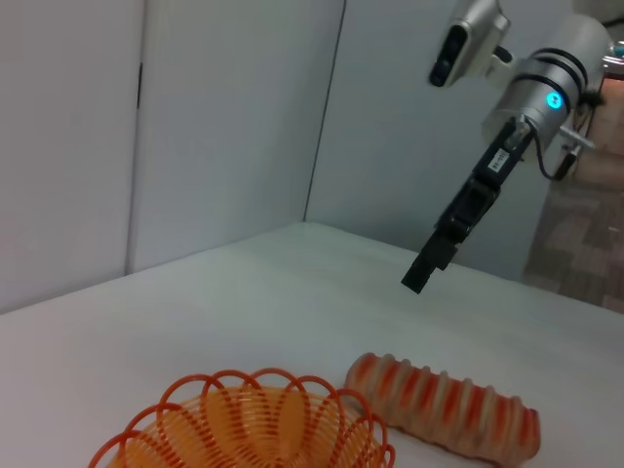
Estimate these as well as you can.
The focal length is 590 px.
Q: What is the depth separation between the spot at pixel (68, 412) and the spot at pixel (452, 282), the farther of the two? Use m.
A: 0.376 m.
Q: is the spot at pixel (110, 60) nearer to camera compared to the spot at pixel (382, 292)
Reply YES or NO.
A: YES.
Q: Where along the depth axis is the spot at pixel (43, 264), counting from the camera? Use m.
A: 0.515 m.
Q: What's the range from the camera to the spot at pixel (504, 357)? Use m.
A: 0.567 m.
